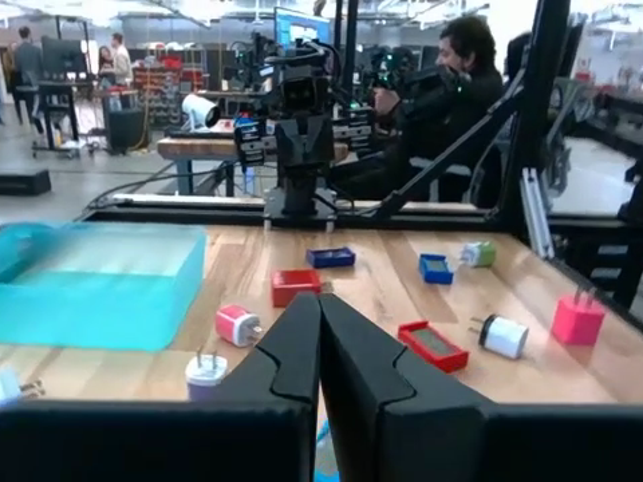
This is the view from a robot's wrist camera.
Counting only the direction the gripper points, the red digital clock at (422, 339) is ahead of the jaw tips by 27.2 cm.
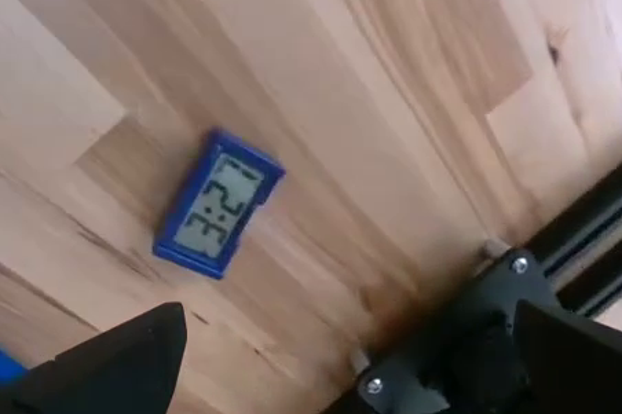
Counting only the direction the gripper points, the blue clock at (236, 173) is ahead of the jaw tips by 11.2 cm.
